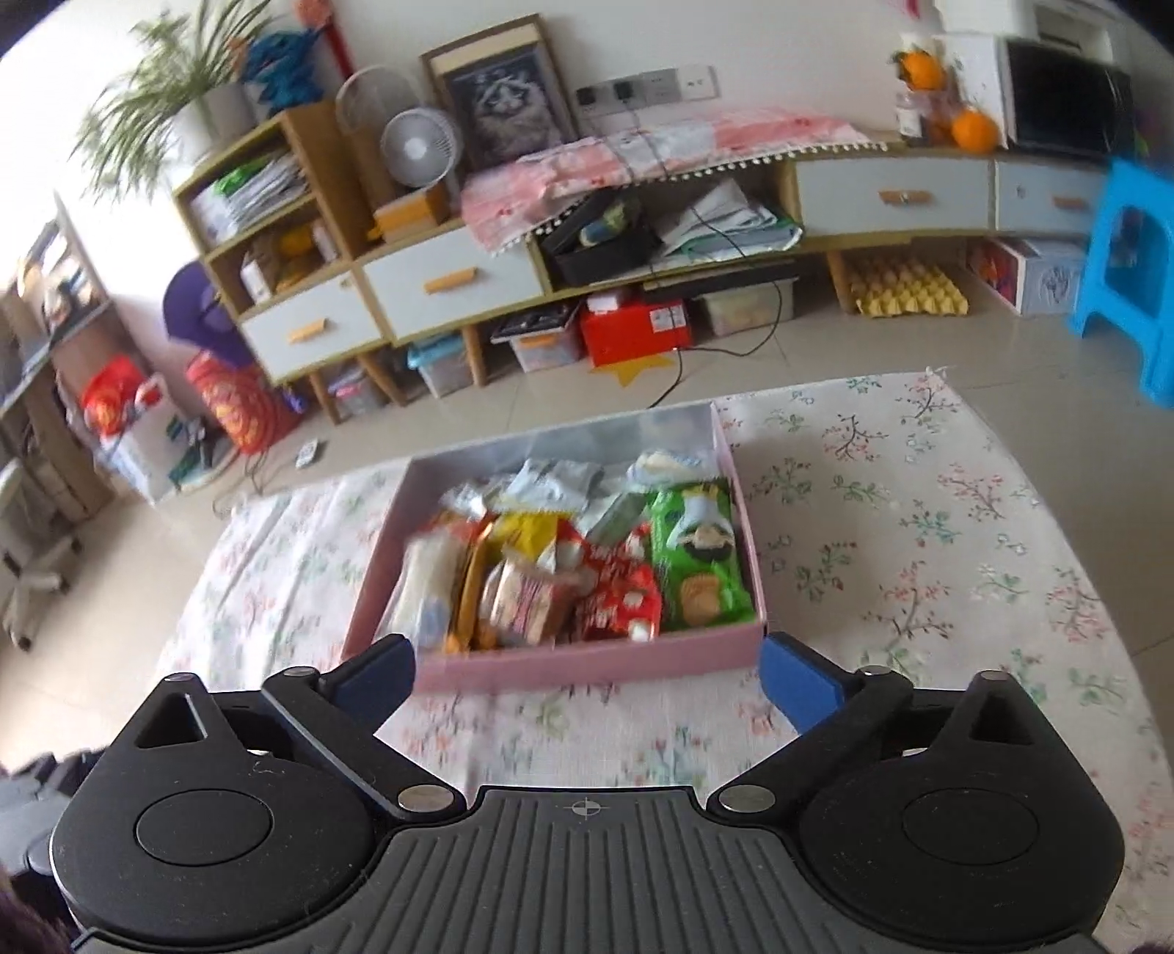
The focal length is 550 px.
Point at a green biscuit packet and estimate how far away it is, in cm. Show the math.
Position in the image: (695, 548)
Opposite edges: (652, 563), (736, 549)
Size in the image = sqrt((736 - 652)**2 + (563 - 549)**2) = 85 px
Physical size ~ 4.8 cm
Distance from the camera = focal length * physical size / size in the image = 550 * 4.8 / 85 = 31.1 cm
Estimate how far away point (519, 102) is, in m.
0.979
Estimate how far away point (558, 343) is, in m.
1.182
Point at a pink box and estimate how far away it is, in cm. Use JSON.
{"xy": [687, 428], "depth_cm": 41.2}
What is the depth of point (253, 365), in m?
1.309
